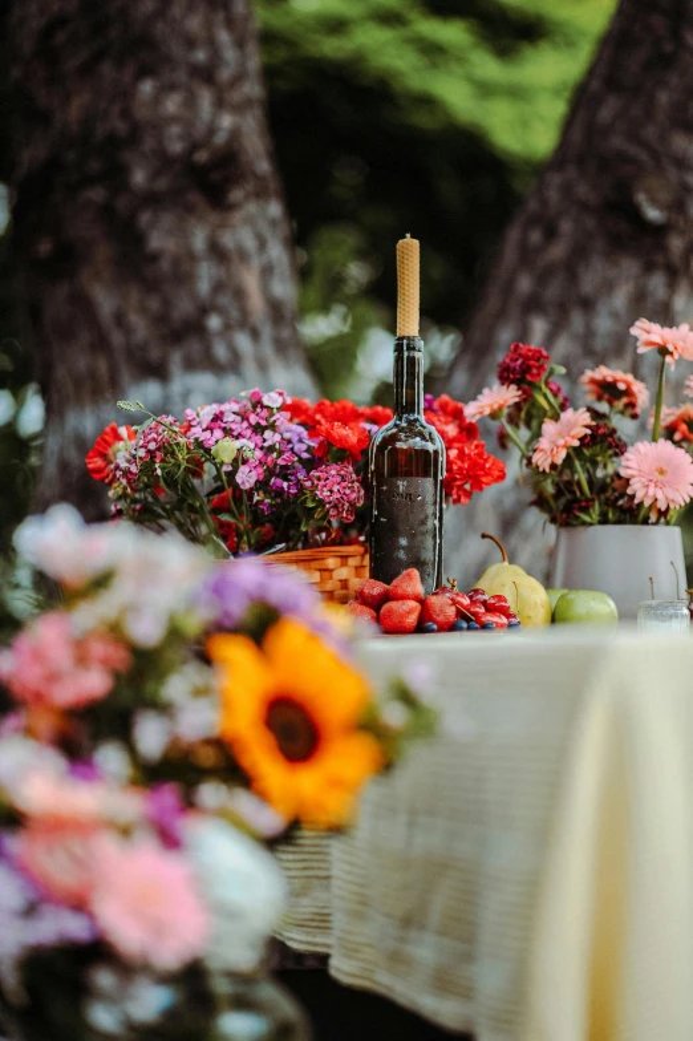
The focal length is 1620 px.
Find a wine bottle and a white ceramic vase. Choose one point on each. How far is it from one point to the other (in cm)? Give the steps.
Wine bottle: pixel (406, 453), depth ~ 162.2 cm
White ceramic vase: pixel (621, 562), depth ~ 170.7 cm
Offset in the image plane ~ 25.5 cm
Depth offset = 170.7 - 162.2 = 8.5 cm
Total distance = sqrt(offset in the image plane**2 + depth offset**2) = sqrt(25.5**2 + 8.5**2) = 26.9 cm
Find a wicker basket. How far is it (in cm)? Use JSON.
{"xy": [329, 568], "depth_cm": 159.6}
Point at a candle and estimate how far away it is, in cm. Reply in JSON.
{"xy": [408, 287], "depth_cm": 163.6}
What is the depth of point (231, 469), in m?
1.628
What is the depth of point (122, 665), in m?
1.052
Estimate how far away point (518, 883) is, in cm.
113.1
